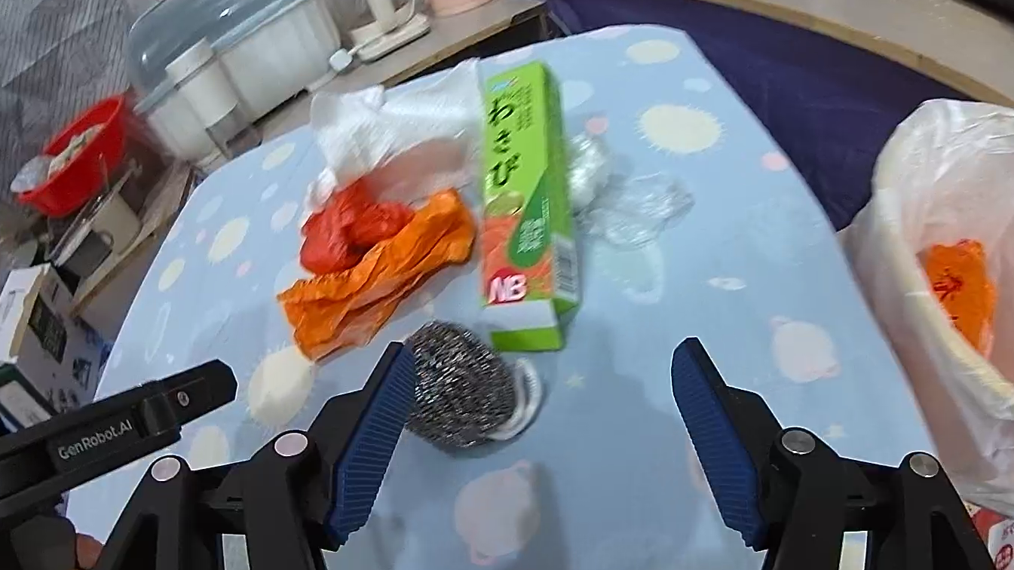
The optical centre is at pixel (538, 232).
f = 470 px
Could you estimate the x, y, z coordinates of the steel wool scrubber relative to the camera? I'd like them in cm, and the axes are x right, y down, z forward.
-3.5, 6.7, 18.2
